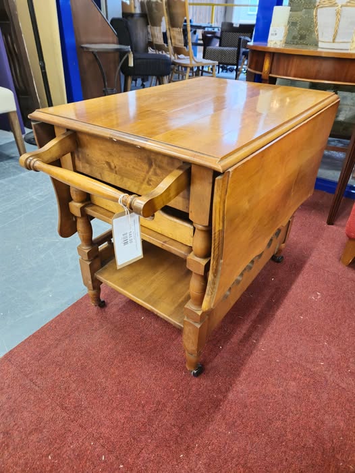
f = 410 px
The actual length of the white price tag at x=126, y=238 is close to 11.1 centimeters.
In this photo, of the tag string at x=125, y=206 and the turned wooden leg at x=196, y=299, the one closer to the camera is the tag string.
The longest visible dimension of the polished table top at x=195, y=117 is 71.1 centimeters.
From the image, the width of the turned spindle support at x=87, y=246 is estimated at 5.5 centimeters.
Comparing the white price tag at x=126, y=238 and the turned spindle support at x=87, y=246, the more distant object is the turned spindle support.
